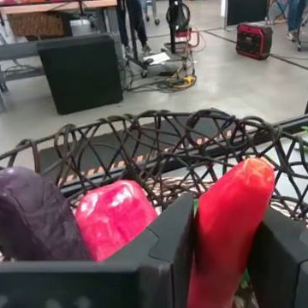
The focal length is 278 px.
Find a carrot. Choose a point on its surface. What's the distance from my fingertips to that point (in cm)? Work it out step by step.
Where the fingertips would meet: pixel (217, 205), depth ≈ 11.0 cm
Carrot: pixel (228, 223), depth ≈ 7.9 cm
Forward = object depth − fingertip depth = 7.9 − 11.0 = -3.1 cm
Right of the fingertips ≈ 0.0 cm
Down from the fingertips ≈ 0.0 cm
Distance = √(forward² + right² + down²) = √((-3.1)² + 0.0² + 0.0²) = 3.1 cm
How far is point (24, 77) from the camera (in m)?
2.56
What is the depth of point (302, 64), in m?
3.30
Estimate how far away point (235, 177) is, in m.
0.08
